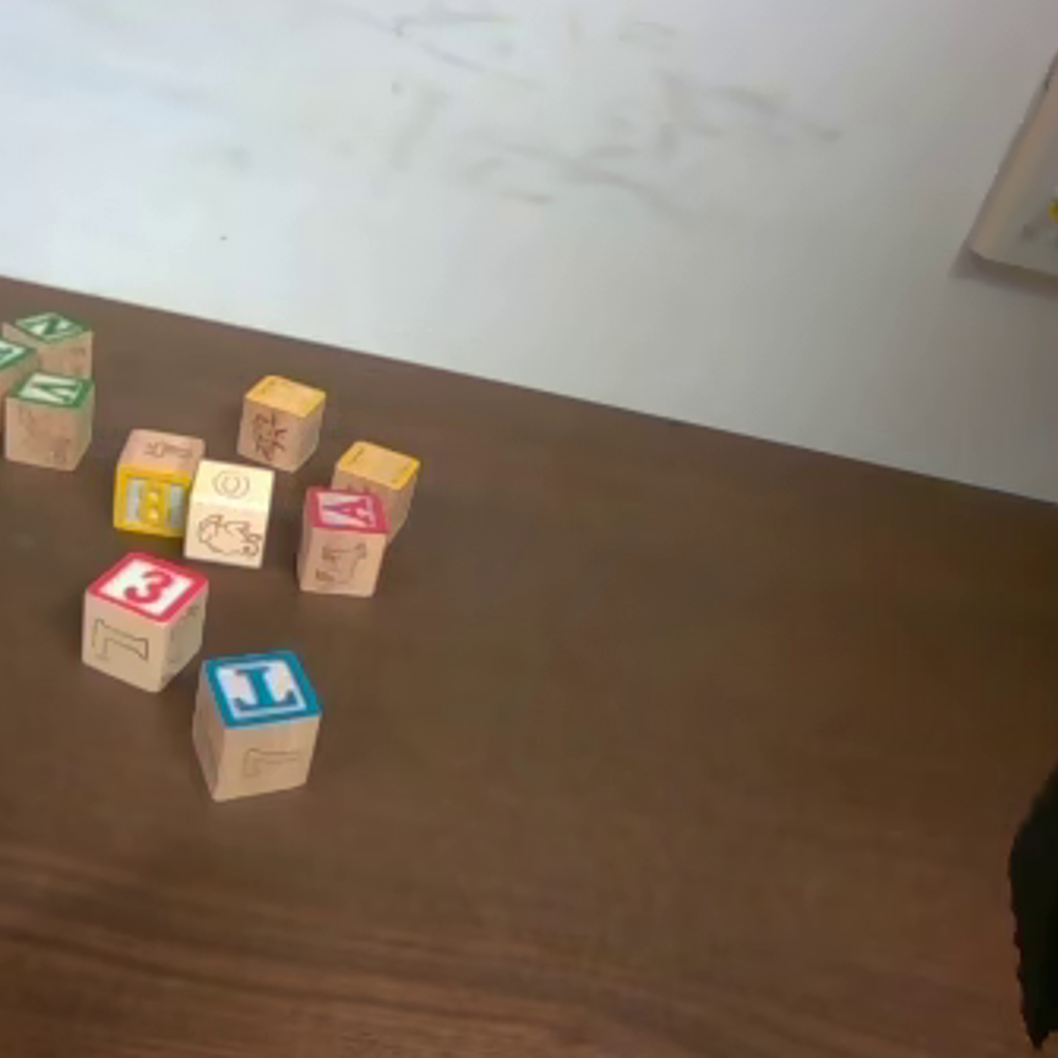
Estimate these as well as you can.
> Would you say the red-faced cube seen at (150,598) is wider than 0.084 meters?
No
